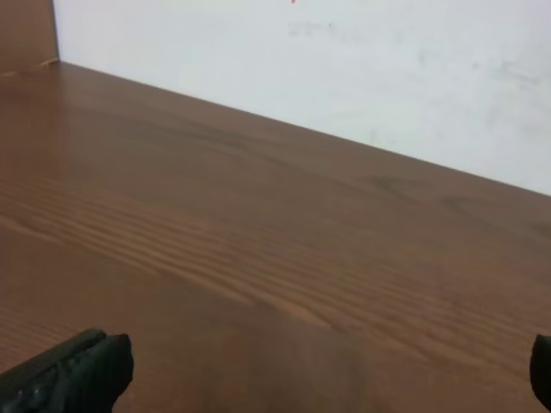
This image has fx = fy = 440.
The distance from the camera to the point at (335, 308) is 339 millimeters.
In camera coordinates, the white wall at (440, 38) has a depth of 515 millimeters.
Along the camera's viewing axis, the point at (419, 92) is 555 millimeters out.
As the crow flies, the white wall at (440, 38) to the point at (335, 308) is 371 millimeters.
